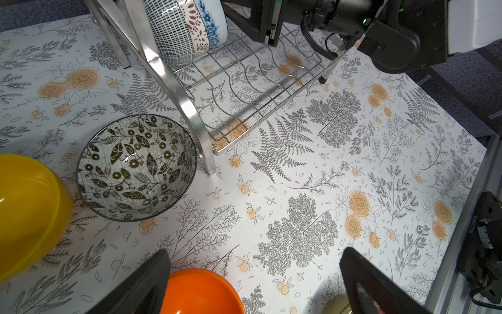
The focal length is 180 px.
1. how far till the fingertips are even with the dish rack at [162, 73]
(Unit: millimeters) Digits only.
97
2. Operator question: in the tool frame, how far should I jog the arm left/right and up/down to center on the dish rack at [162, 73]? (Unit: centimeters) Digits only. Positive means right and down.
[-7.6, -7.9]
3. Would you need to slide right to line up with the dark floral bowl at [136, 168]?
no
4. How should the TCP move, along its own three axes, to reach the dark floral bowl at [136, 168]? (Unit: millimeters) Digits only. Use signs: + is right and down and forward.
[-158, 33, 143]
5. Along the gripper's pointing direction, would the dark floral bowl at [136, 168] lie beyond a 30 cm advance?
no
